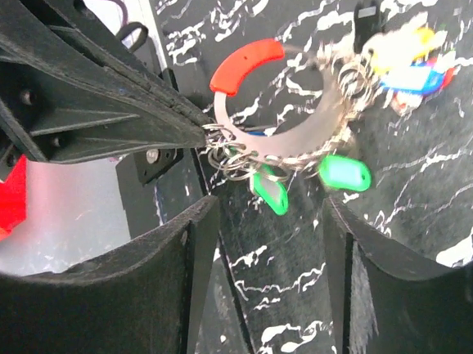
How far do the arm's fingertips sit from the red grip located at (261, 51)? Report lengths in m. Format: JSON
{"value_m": 0.122}

